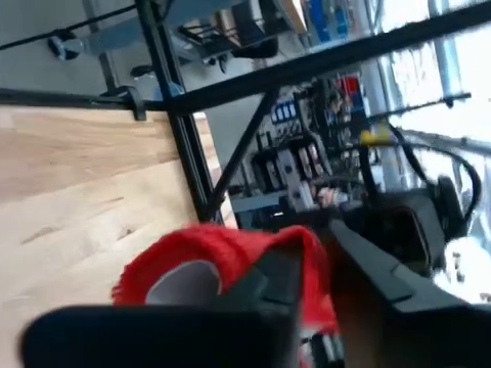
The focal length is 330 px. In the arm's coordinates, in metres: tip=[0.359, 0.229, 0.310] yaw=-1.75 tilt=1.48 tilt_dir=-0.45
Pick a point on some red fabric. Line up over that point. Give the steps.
Red fabric: at (234, 257)
Going straight down, the gripper lands at: (193, 265)
Error right in the picture ≈ -0.008 m (measured parallel to the ground, though from here the point appears right of the landing spot)
Error up in the picture ≈ -0.008 m (measured parallel to the ground, though from here the point appears above the landing spot)
Picture right, in the arm's axes = (cos(yaw), sin(yaw)) = (cos(-1.75), sin(-1.75)) = (-0.178, -0.984)
Picture up, in the arm's axes = (-sin(yaw), cos(yaw)) = (0.984, -0.178)
Move = error right × picture right + error up × picture up = -0.008 × (-0.178, -0.984) + (-0.008) × (0.984, -0.178) = (-0.006, 0.009) m
New position = tip + move = (0.359, 0.229) + (-0.006, 0.009) = (0.353, 0.238) m
Distance to move = √((-0.006)² + 0.009²) = 0.011 m
Lined up before moving (within 0.02 m)? 0.011 < 0.02, so yes
